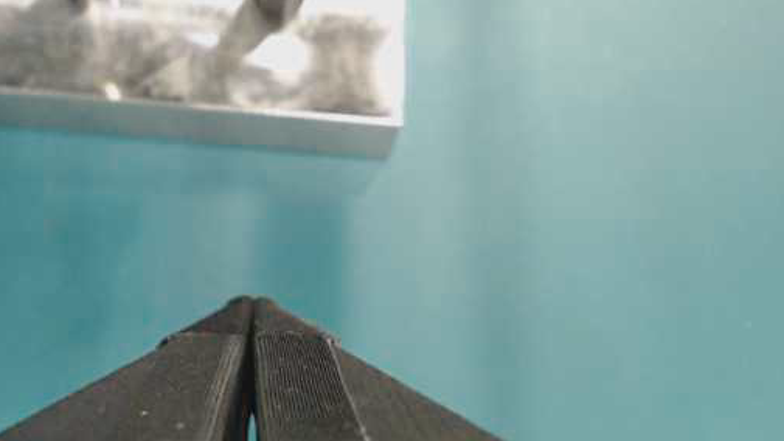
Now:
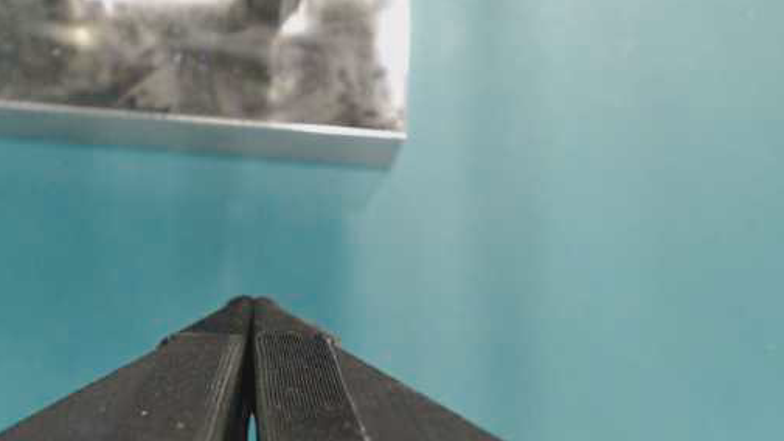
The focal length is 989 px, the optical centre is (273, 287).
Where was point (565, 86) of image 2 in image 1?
[552, 84]
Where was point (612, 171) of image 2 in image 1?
[596, 162]
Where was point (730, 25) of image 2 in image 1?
[707, 30]
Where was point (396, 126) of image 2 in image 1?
[393, 114]
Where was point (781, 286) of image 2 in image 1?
[757, 269]
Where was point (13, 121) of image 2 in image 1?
[35, 110]
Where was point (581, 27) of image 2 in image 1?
[567, 30]
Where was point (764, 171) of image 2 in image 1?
[740, 163]
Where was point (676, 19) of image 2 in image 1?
[656, 24]
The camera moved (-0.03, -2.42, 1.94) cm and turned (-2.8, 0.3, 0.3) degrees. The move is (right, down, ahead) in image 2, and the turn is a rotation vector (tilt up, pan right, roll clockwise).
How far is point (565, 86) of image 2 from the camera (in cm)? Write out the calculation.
Same point in image 1: (552, 84)
Lens distortion: small
Without the rotation = (552, 84) rotated by (2.8, -0.3, -0.3) degrees = (548, 32)
Parallax in y = 32 - 86 = -54 px
Pixels from centre = 32 - 287 = -255 px
Depth = (focal length * move down - pixels from centre * move ahead) / parallax = (989 * (-2.42) - (-255) * 1.94) / (-54) = (-2393.38 - (-494.7)) / (-54) = -1898.68 / (-54) = 35.2 cm
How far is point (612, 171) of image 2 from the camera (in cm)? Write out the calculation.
Same point in image 1: (596, 162)
Lens distortion: small
Without the rotation = (596, 162) rotated by (2.8, -0.3, -0.3) degrees = (592, 111)
Parallax in y = 111 - 171 = -60 px
Pixels from centre = 111 - 287 = -176 px
Depth = (focal length * move down - pixels from centre * move ahead) / parallax = (989 * (-2.42) - (-176) * 1.94) / (-60) = (-2393.38 - (-341.44)) / (-60) = -2051.94 / (-60) = 34.2 cm
